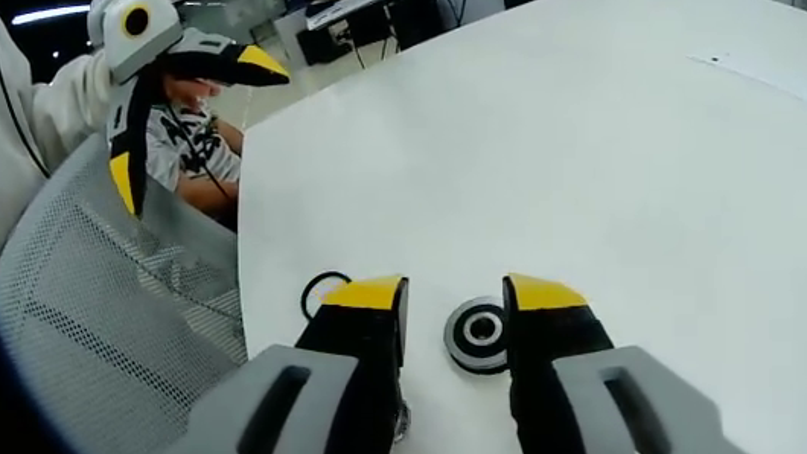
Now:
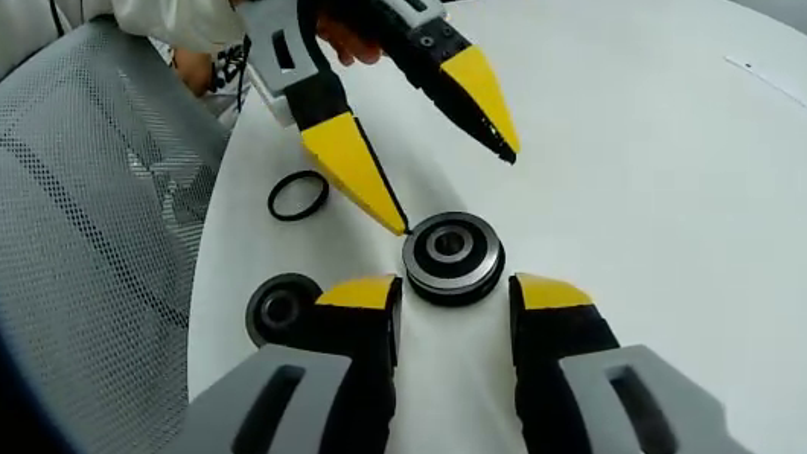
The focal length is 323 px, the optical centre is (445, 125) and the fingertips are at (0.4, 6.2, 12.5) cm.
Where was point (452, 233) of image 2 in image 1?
[485, 319]
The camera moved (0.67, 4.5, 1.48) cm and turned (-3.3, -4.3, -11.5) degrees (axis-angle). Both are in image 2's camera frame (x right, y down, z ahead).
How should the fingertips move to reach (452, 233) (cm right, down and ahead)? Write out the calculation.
Same point in image 1: (485, 319)
Lens distortion: too large to triangulate
Depth ~ 13.3 cm
Right of the camera ~ 0.3 cm
Down from the camera ~ 4.6 cm
From the fingertips = (right, down, depth) - fingertips = (0.3, 4.6, 13.3) - (0.4, 6.2, 12.5) = (-0.1, -1.6, 0.8) cm
Between the fingers? maybe
